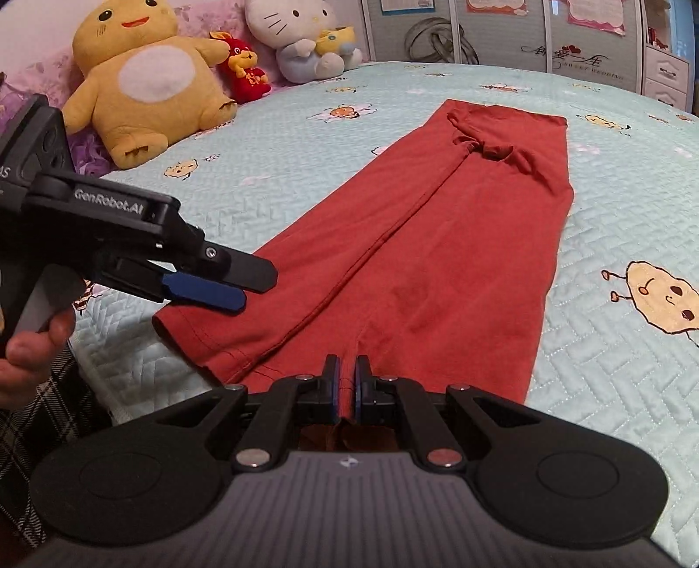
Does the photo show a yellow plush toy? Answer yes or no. yes
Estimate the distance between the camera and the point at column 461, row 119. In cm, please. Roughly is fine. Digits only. 48
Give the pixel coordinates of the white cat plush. column 302, row 39
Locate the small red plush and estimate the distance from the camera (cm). column 243, row 72, 98 cm
